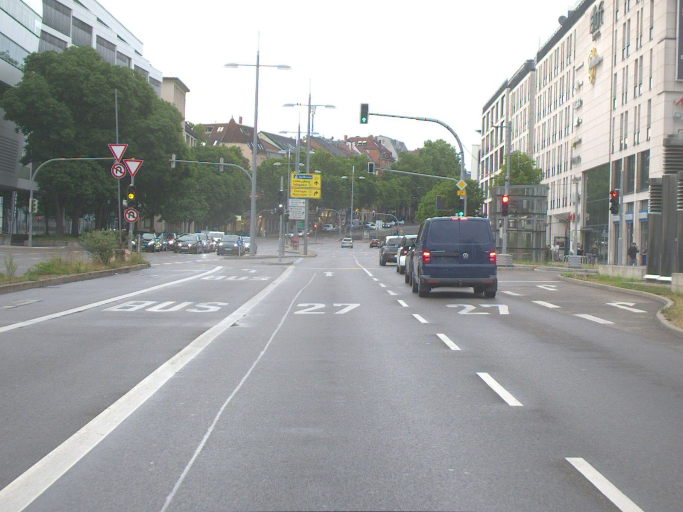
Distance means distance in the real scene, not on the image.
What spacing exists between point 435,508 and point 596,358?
32.9 feet

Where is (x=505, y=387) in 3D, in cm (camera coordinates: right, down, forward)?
(167, 133, 1484)

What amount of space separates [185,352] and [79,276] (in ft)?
82.4

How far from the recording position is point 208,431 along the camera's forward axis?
11.5m

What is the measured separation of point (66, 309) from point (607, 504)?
65.1 ft

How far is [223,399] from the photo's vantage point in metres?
13.8

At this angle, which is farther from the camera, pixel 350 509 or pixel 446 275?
pixel 446 275

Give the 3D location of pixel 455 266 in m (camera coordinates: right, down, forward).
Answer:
(2.73, 0.24, 34.94)

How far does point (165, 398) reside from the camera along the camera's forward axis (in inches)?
538

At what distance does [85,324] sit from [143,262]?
32430mm

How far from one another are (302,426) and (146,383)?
3423mm

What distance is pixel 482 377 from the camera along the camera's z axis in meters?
15.8

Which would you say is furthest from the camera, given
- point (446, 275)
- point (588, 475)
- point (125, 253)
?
point (125, 253)

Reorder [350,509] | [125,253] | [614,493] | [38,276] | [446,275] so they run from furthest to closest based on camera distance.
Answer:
[125,253]
[38,276]
[446,275]
[614,493]
[350,509]

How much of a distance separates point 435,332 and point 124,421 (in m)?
10.7

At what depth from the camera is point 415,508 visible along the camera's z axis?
844 centimetres

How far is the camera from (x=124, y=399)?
43.9 feet

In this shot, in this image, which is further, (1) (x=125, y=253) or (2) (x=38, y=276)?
(1) (x=125, y=253)

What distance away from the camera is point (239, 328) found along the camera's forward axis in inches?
901

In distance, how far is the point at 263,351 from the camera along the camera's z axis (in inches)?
736

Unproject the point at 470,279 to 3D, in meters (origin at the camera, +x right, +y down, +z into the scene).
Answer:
(3.07, 0.56, 34.91)

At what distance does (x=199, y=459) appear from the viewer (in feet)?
33.5
